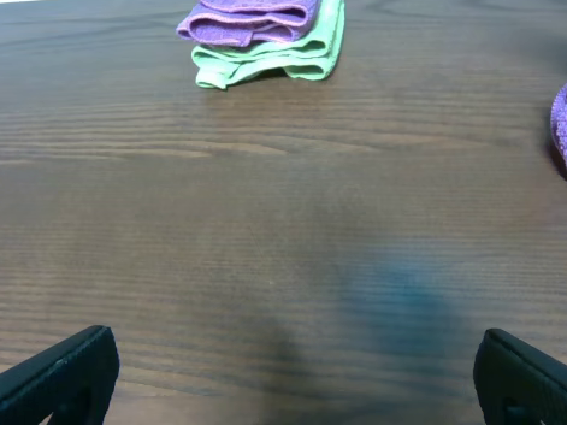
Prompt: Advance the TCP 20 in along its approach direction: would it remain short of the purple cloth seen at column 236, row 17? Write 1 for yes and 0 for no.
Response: 0

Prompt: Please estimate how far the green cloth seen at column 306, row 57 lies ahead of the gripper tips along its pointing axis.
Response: 12.4 in from the fingertips.

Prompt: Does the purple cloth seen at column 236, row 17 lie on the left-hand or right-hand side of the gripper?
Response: Left for the purple cloth seen at column 236, row 17.

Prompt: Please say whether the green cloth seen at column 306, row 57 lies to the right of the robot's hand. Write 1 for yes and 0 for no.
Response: 1

